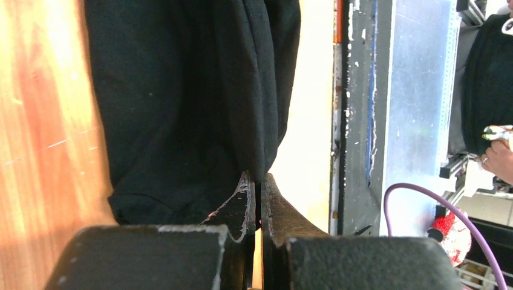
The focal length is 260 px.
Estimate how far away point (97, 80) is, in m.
0.144
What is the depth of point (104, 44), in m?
0.145
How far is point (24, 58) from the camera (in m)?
0.124
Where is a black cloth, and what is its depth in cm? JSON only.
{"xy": [487, 96], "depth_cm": 72.7}
